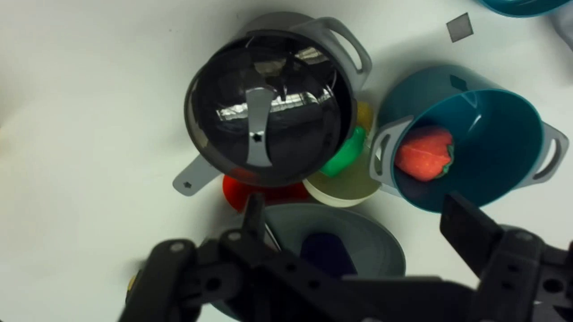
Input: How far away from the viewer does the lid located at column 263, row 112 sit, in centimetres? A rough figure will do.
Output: Approximately 22 centimetres.
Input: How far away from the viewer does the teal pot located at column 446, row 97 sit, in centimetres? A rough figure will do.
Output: Approximately 23 centimetres.
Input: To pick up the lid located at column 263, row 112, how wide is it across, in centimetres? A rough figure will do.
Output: Approximately 11 centimetres.
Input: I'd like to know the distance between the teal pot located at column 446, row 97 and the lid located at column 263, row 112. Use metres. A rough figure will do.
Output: Approximately 0.13 metres.
